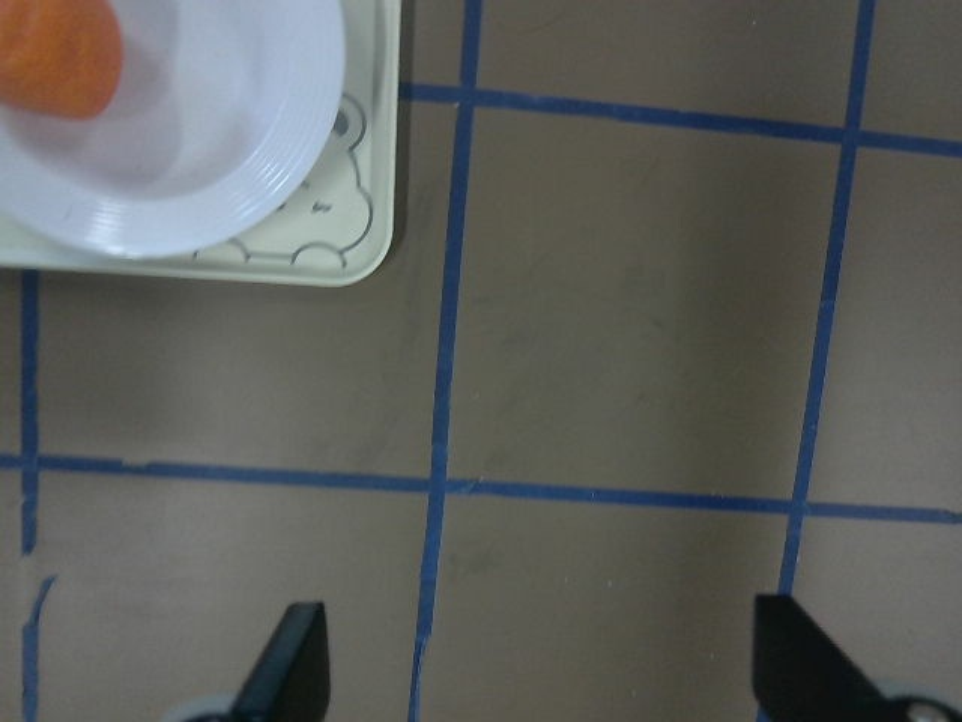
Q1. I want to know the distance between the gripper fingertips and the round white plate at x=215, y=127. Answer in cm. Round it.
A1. 35

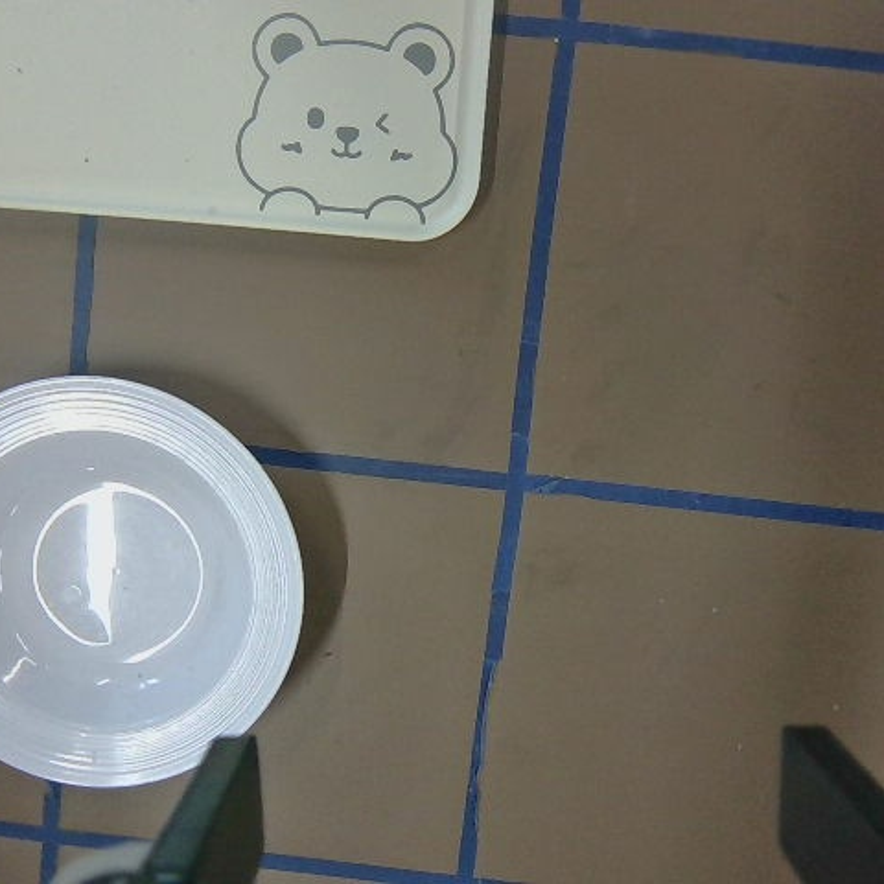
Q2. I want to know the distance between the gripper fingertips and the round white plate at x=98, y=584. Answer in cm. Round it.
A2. 38

